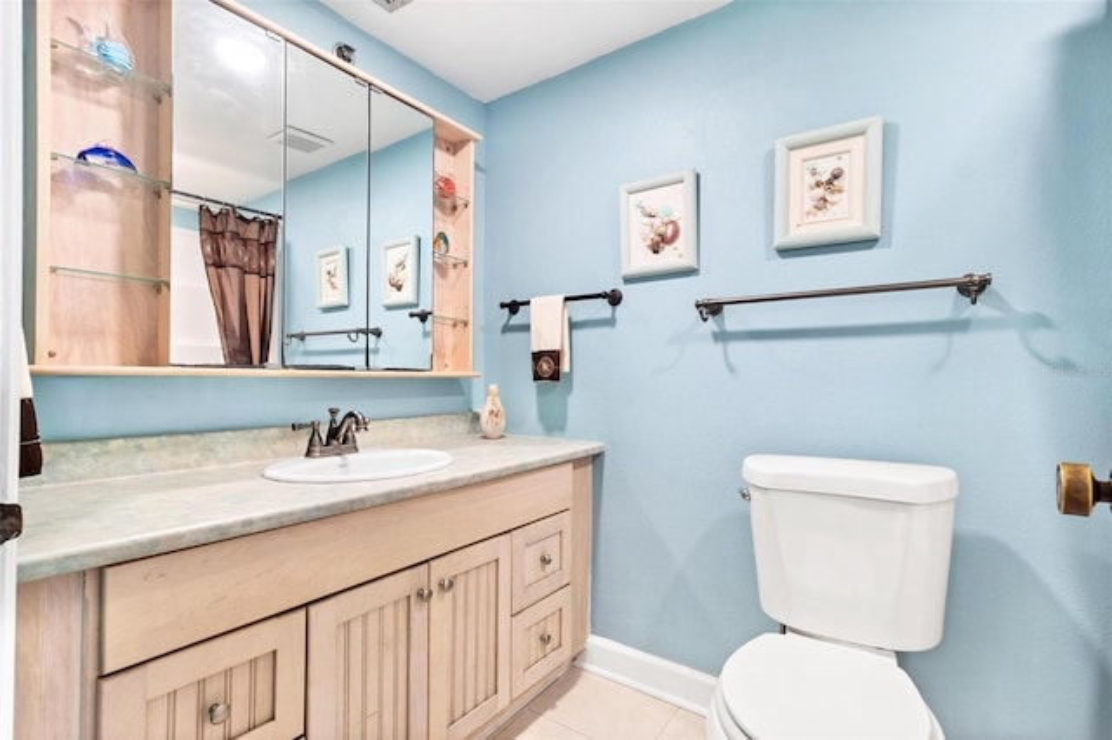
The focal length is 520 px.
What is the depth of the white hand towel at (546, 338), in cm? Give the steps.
Opposite edges: (548, 295), (550, 381)
Real size ≈ 32.5 cm
Size in the image = √((550 − 548)² + (381 − 295)²) = 86 px
Depth = focal length × real size ÷ size in the image = 520 × 32.5 ÷ 86 = 196.5 cm
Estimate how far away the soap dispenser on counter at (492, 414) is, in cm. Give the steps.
Opposite edges: (492, 383), (492, 439)
Real size ≈ 21.6 cm
Size in the image = 439 − 383 = 56 px
Depth = focal length × real size ÷ size in the image = 520 × 21.6 ÷ 56 = 200.6 cm
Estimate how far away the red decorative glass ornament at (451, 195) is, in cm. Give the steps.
Opposite edges: (449, 174), (449, 215)
Real size ≈ 16.1 cm
Size in the image = 215 − 174 = 41 px
Depth = focal length × real size ÷ size in the image = 520 × 16.1 ÷ 41 = 204.2 cm
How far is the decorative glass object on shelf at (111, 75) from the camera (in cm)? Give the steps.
Opposite edges: (50, 47), (171, 95)
Real size ≈ 30.4 cm
Size in the image = √((171 − 50)² + (95 − 47)²) = 130 px
Depth = focal length × real size ÷ size in the image = 520 × 30.4 ÷ 130 = 121.6 cm
